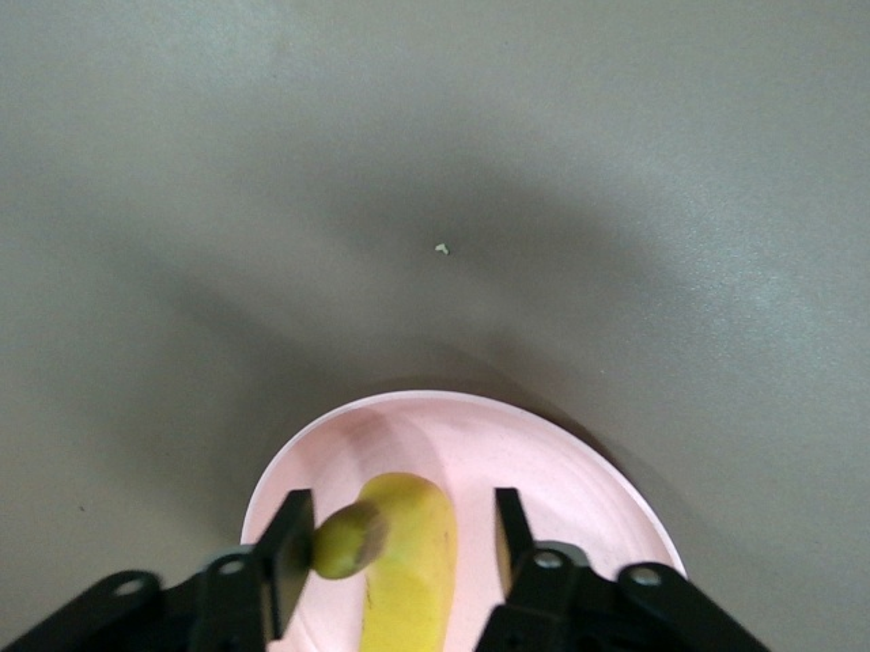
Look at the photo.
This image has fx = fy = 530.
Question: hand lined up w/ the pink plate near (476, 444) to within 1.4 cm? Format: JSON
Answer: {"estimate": false}

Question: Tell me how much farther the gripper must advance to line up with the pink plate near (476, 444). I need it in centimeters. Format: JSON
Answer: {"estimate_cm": 5.2}

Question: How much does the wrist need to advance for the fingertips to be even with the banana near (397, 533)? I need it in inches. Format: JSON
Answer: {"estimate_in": 0.6}

